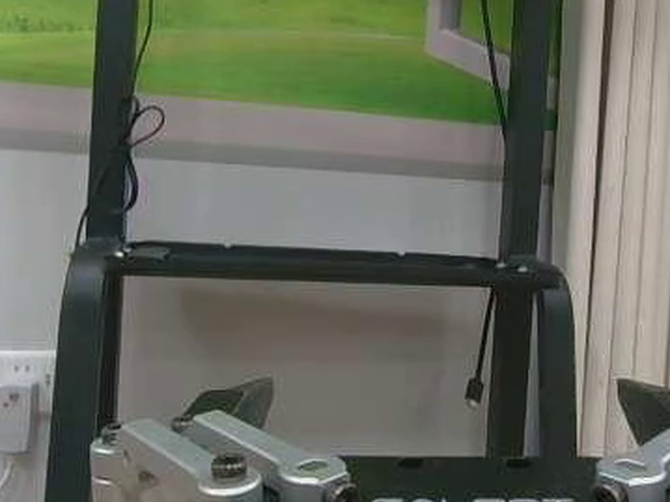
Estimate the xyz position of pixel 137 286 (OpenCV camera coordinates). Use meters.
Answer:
(-0.259, 0.047, 0.999)

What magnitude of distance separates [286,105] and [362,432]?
48.3 cm

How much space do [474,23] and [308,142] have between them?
1.009 ft

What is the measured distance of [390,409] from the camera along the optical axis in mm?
1084

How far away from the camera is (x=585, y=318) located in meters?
0.981

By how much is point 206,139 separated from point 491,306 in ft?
1.468

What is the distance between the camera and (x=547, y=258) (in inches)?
42.47

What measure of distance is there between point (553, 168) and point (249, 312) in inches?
19.57

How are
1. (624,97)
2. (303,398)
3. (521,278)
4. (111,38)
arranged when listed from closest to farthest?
(521,278) < (111,38) < (624,97) < (303,398)

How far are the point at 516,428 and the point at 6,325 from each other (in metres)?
0.671

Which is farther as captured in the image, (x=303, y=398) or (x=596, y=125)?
(x=303, y=398)

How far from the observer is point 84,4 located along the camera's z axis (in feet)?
3.138

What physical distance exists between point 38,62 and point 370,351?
587 millimetres

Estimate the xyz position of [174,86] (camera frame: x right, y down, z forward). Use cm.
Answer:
(-21.0, -21.8, 98.7)

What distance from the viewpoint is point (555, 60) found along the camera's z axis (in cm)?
107.1

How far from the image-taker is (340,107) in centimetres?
102.9

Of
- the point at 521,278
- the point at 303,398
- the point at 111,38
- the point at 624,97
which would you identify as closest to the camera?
the point at 521,278

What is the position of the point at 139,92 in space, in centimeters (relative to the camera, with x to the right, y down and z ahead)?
(-25.4, -20.9, 98.0)

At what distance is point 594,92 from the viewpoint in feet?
3.146

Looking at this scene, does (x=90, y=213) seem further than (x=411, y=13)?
No

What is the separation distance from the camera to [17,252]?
970 mm

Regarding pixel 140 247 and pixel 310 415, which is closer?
pixel 140 247

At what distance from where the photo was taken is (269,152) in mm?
1018
